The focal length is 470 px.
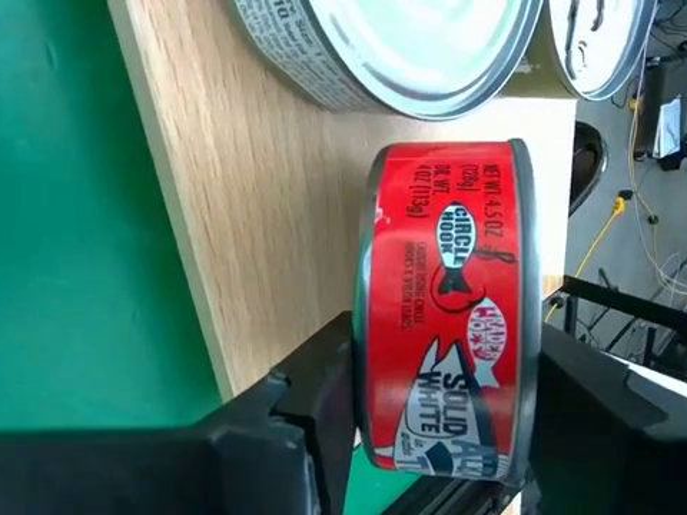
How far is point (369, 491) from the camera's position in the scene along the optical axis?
260 mm

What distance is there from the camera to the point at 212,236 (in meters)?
0.12

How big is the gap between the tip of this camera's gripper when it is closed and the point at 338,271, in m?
0.04

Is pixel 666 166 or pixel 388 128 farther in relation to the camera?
pixel 666 166

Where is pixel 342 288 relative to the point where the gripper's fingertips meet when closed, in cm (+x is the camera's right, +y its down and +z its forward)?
(-2.0, -0.8, 4.1)

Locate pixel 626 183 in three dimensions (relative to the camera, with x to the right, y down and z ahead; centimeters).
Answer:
(163.3, -42.6, 255.0)

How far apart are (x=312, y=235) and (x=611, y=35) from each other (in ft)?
0.43

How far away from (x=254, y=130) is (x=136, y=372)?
0.09 metres

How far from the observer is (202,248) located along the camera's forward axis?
0.12 meters

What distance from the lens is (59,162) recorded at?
0.436ft

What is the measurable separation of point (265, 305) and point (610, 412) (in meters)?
0.09

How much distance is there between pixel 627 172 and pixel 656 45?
0.68 meters

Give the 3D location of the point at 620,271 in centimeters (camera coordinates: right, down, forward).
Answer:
(177.2, 8.7, 283.1)

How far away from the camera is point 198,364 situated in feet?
0.57

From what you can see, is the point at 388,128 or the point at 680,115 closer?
the point at 388,128

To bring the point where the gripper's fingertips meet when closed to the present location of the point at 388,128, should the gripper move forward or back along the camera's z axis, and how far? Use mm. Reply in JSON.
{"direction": "forward", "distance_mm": 36}

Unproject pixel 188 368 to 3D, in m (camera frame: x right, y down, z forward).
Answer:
(-0.055, 0.040, 0.172)

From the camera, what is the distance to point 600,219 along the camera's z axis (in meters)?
2.43

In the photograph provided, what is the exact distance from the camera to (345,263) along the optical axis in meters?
0.15

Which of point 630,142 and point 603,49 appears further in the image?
point 630,142

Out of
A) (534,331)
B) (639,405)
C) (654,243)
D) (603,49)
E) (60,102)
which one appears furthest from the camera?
(654,243)

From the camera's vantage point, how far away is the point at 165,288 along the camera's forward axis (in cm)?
16.0

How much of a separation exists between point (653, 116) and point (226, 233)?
9.536 ft

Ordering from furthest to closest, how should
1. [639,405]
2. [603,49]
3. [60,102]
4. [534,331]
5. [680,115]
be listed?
[680,115] → [603,49] → [60,102] → [534,331] → [639,405]

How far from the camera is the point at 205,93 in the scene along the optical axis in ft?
0.35

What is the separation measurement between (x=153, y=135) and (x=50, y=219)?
50 millimetres

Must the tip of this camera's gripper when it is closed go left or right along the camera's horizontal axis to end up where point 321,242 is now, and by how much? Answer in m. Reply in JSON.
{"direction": "left", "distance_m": 0.026}
